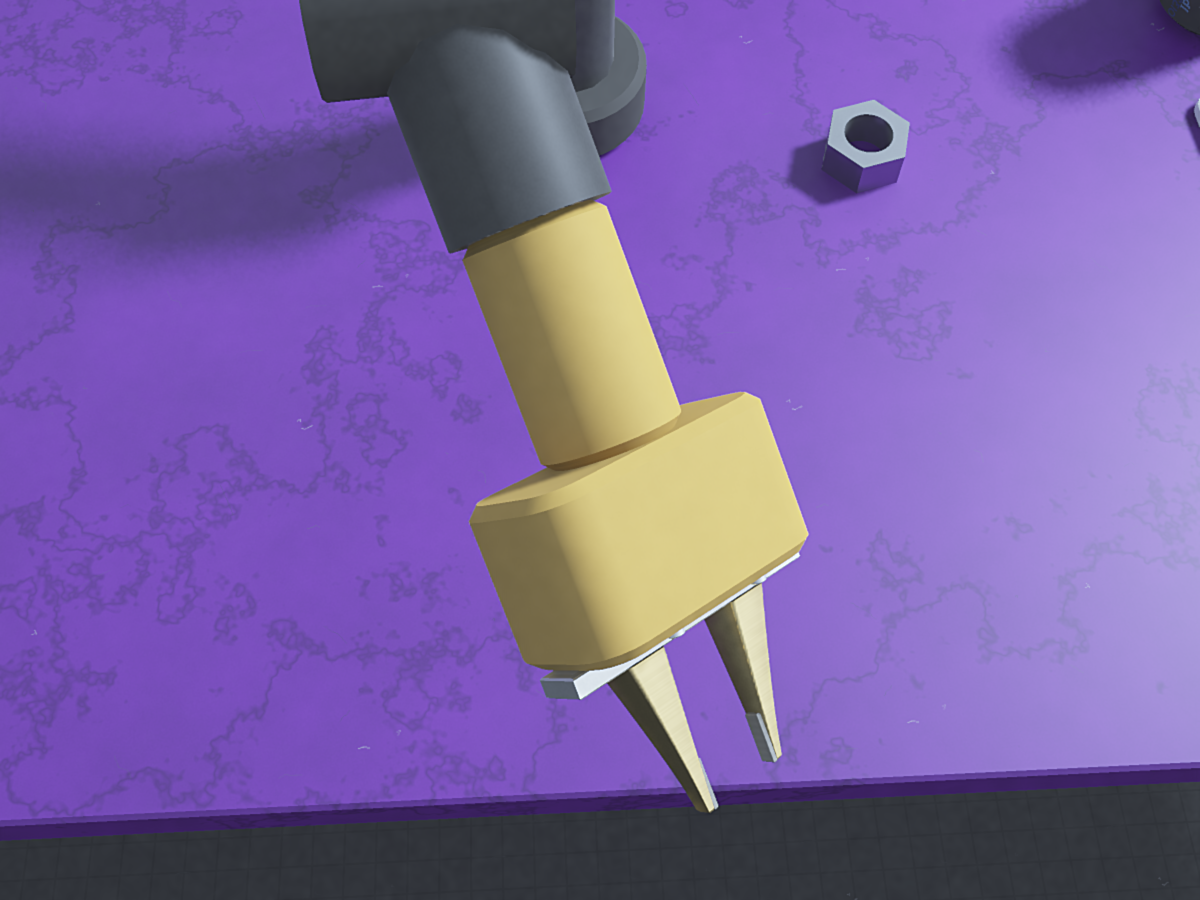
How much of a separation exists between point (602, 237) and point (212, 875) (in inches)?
41.64

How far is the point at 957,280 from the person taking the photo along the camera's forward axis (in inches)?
25.90

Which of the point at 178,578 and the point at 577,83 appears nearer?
the point at 178,578

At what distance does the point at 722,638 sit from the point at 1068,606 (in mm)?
252

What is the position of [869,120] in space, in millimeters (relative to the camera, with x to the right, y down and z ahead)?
(136, -167, 683)

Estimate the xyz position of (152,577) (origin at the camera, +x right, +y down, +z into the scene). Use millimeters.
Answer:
(-193, 55, 583)

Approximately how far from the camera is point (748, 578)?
0.37 metres

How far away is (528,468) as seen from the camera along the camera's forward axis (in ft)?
2.00

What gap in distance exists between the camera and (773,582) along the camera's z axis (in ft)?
1.92

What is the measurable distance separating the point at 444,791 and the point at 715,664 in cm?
12.3

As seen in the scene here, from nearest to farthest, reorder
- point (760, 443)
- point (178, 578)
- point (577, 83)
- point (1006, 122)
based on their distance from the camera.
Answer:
point (760, 443) < point (178, 578) < point (577, 83) < point (1006, 122)

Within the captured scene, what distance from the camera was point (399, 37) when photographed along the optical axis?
0.34m

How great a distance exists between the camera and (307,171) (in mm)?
684

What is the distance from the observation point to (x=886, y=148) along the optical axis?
66.9cm

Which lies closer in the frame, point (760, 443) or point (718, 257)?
point (760, 443)

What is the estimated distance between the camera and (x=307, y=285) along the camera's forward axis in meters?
0.65

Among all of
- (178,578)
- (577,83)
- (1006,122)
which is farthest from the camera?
(1006,122)

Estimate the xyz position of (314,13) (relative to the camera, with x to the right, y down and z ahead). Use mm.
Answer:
(-69, -106, 328)

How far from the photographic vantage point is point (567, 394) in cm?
35.1

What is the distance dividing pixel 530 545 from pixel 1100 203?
458 mm

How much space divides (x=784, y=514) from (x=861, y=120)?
36.6 centimetres

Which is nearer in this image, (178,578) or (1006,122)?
(178,578)

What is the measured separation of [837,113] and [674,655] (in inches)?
11.50
